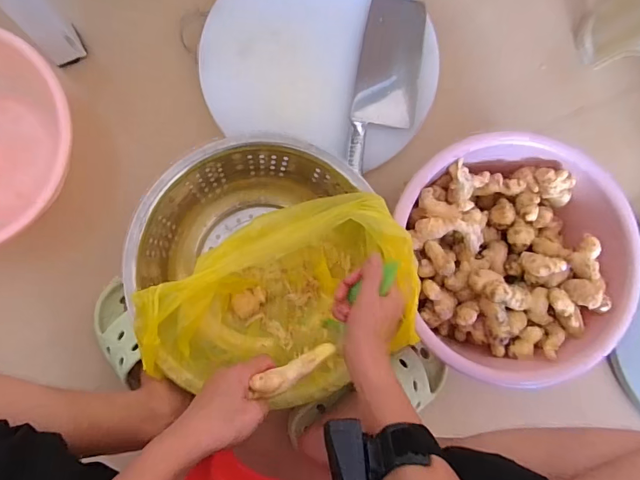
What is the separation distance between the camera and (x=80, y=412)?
398mm

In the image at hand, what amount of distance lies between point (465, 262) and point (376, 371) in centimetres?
22.9

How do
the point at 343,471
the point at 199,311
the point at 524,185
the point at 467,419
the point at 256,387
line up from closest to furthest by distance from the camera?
the point at 343,471 < the point at 256,387 < the point at 199,311 < the point at 524,185 < the point at 467,419

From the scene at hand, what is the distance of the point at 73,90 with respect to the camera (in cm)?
63.1

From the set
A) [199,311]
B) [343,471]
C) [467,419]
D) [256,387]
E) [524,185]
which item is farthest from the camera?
[467,419]

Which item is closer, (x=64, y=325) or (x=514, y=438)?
(x=514, y=438)

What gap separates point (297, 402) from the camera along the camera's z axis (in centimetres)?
52.1

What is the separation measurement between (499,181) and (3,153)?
28.52 inches

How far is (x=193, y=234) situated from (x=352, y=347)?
0.297 meters

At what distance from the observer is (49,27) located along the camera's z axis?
52.1 cm

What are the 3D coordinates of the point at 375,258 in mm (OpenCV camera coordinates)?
(59, 20, 463)

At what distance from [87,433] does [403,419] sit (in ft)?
1.043

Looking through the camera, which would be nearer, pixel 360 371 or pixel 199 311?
pixel 360 371

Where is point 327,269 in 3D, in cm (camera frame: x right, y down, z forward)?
(0.9, 4.3, 61.4)

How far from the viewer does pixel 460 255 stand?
58.3 centimetres

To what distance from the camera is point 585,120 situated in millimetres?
756

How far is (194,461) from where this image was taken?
335 mm

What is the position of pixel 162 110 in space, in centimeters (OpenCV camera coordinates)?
(-28.5, -23.4, 71.6)

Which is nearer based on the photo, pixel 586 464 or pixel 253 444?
pixel 586 464

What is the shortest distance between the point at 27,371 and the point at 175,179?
0.400 metres

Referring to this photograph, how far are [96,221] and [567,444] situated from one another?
69.6cm

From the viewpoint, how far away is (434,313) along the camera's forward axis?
0.575 metres

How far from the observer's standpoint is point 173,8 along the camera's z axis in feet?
2.248
